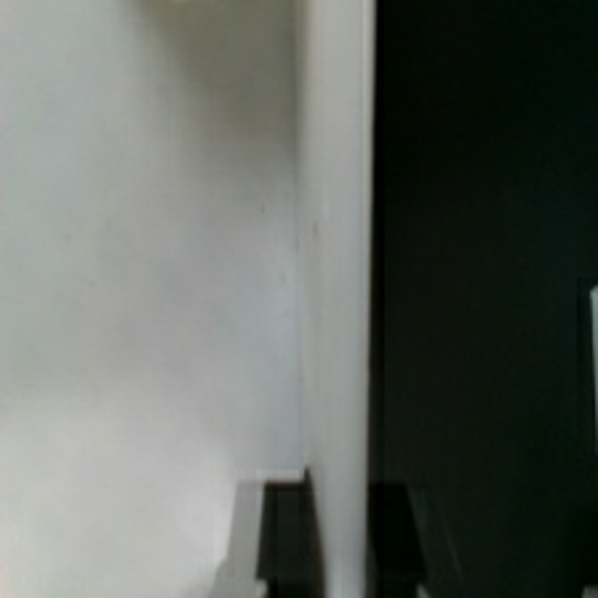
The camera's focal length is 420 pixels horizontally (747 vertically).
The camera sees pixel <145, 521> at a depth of 4 inches.
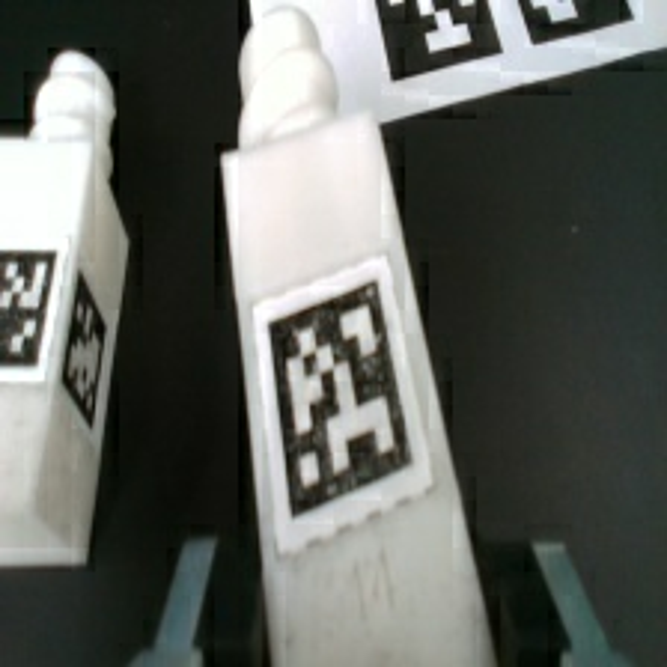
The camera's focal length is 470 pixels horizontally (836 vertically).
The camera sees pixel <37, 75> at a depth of 7 inches.
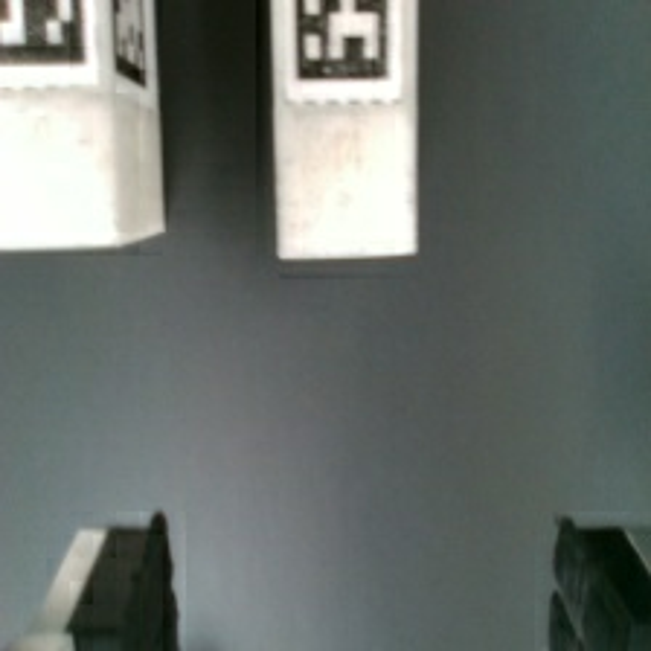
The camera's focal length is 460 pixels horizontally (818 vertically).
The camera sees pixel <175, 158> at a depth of 5 inches.
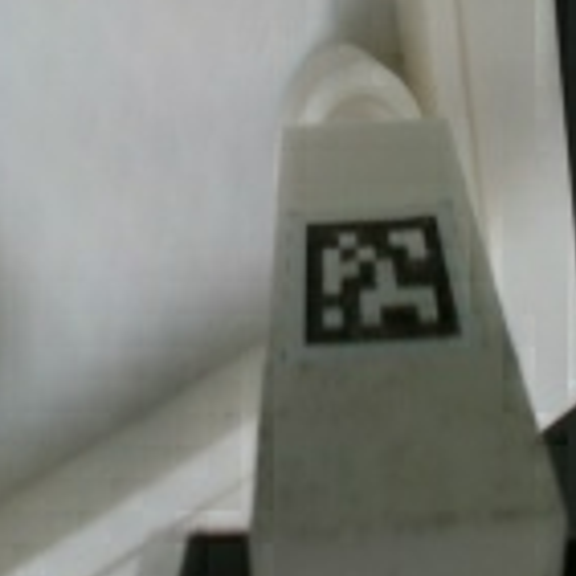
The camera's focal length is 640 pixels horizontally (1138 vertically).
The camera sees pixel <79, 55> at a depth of 6 inches.
